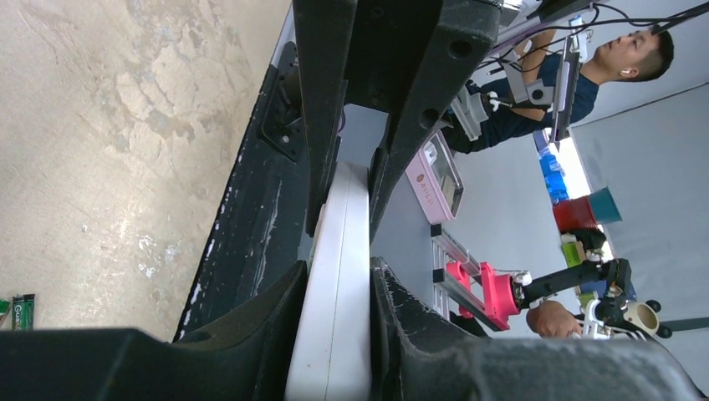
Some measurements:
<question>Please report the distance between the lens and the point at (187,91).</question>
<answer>37.6 centimeters</answer>
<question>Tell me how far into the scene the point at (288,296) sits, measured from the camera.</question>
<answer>10.0 centimeters</answer>
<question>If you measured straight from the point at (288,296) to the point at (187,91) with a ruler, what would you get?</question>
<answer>35.1 centimeters</answer>
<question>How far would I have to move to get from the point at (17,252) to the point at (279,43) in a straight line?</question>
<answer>42.8 centimeters</answer>
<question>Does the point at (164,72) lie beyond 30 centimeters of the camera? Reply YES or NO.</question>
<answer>YES</answer>
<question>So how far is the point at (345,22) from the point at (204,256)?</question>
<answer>28.8 centimeters</answer>
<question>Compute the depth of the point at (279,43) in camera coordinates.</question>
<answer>54.2 centimeters</answer>
